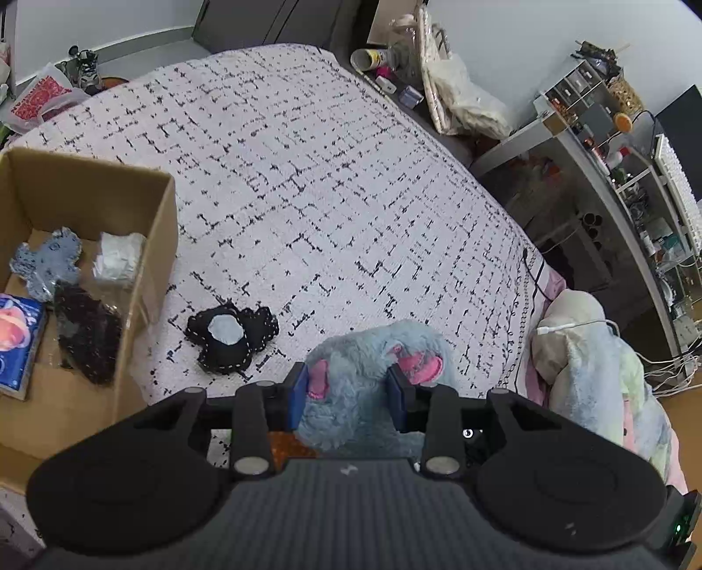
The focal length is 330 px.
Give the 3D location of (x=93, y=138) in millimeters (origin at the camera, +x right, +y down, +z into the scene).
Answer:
(-266, -162, 235)

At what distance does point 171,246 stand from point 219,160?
0.147 meters

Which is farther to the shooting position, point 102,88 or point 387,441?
point 102,88

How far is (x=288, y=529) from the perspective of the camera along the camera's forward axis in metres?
0.043

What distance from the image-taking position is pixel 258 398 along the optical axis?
0.091 meters

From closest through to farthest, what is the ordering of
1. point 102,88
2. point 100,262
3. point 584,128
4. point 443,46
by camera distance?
point 100,262 < point 584,128 < point 443,46 < point 102,88

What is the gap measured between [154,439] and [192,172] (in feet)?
0.962

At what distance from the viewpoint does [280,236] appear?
0.301 meters

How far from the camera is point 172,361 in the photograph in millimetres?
213

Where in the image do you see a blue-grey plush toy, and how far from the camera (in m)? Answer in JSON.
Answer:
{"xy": [373, 351], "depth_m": 0.146}

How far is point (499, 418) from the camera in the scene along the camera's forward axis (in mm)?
76

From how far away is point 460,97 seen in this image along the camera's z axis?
0.651 meters

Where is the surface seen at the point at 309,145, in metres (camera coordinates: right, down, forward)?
(-0.049, -0.186, 0.381)

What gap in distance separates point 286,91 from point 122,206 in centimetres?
33.5

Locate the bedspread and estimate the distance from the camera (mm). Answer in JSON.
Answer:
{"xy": [307, 176], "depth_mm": 353}

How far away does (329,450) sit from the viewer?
136mm

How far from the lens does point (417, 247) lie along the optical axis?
39.4 centimetres

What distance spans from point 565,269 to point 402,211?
802mm

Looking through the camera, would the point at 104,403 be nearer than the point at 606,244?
Yes
